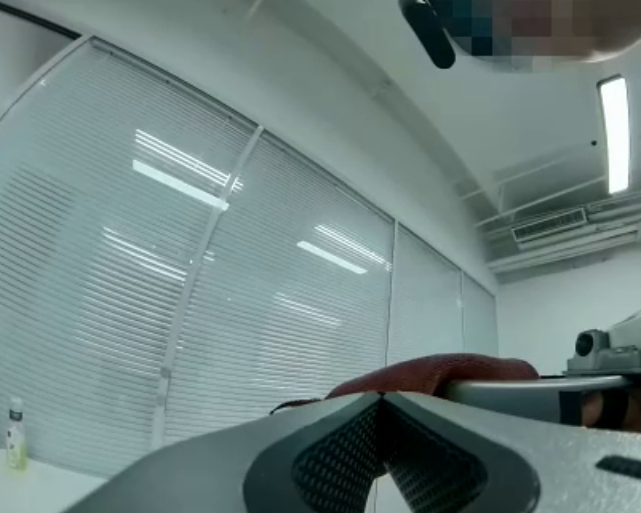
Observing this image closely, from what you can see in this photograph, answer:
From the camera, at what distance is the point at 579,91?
3.389 feet

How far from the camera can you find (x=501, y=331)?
2415mm

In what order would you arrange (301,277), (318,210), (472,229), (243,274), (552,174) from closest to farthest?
(243,274) → (301,277) → (318,210) → (552,174) → (472,229)

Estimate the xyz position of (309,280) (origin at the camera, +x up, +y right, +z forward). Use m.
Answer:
(-0.115, -0.056, 1.180)

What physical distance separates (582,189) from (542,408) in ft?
11.173

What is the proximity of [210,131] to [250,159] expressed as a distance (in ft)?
0.747

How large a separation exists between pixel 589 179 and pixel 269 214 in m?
3.204

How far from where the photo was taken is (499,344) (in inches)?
92.81

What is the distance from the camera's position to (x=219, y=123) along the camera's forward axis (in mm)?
1125

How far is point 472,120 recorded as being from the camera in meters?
1.694

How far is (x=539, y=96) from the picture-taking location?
4.126 feet

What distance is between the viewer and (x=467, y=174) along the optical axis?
2326 millimetres

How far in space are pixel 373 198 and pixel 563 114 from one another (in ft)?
6.226

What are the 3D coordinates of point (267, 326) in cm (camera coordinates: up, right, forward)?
(-29.0, -22.8, 101.1)

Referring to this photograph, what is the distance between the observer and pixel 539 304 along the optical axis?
2.202 metres

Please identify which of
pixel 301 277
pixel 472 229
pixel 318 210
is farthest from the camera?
pixel 472 229

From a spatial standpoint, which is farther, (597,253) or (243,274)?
(597,253)

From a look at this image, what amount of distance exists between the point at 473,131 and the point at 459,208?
96.3 cm

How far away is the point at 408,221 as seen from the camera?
1.766 m

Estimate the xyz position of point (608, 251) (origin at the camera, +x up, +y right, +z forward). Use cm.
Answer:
(17.0, 360.0, 171.3)

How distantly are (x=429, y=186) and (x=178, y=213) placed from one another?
205.2 cm

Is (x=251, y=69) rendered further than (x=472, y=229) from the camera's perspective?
No

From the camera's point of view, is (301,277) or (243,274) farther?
(301,277)
